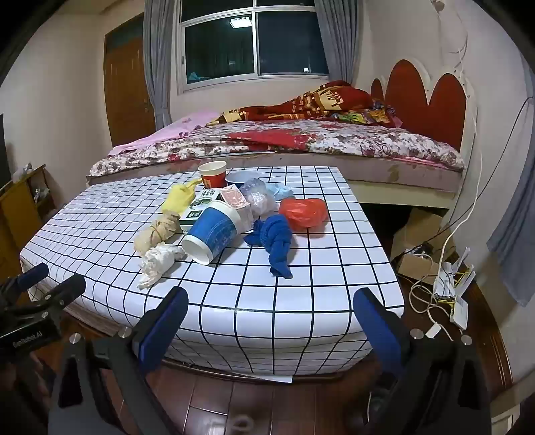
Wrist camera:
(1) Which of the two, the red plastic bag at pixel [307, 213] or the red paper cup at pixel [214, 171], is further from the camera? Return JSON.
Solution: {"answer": "red paper cup"}
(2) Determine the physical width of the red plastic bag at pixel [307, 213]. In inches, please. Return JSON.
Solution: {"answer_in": 1.8}
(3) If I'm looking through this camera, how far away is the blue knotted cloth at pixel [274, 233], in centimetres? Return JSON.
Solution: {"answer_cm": 28.7}
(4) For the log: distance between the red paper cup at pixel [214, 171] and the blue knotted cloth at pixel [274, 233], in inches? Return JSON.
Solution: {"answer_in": 9.6}
